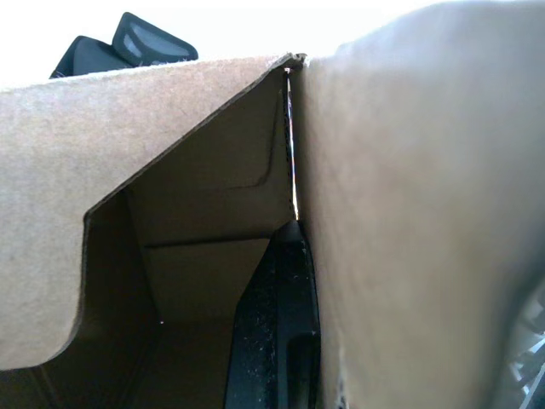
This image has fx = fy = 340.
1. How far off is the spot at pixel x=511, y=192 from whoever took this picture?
Around 4.7 centimeters
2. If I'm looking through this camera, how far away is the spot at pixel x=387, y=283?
Around 6.5 centimeters
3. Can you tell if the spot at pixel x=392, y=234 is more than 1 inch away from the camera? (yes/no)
Yes
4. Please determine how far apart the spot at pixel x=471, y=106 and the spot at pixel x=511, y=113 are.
Around 0.5 centimeters
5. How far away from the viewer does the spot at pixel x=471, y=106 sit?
Around 5.1 centimeters
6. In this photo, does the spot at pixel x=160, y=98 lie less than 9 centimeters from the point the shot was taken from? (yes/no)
Yes
